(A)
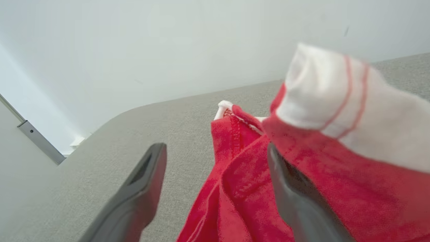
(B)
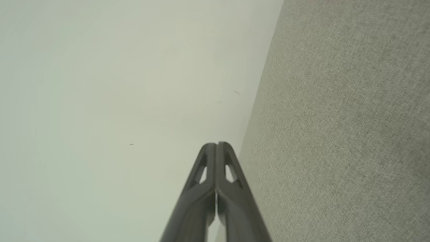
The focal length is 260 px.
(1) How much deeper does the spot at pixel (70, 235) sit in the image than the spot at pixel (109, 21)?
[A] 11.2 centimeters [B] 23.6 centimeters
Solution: B
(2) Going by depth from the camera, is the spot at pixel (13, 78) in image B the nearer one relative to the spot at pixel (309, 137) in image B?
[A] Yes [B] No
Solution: B
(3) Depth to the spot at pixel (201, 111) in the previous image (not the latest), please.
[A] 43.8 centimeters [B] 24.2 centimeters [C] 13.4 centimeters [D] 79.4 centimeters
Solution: A
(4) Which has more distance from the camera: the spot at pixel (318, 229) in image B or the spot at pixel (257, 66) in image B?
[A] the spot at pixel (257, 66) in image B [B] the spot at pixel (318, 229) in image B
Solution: A
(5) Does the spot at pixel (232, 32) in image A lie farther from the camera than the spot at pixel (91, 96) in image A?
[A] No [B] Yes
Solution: A
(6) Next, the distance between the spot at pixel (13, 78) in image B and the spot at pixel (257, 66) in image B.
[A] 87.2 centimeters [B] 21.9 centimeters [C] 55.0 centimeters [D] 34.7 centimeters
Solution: C
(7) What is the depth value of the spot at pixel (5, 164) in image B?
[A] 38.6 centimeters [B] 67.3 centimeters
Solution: B
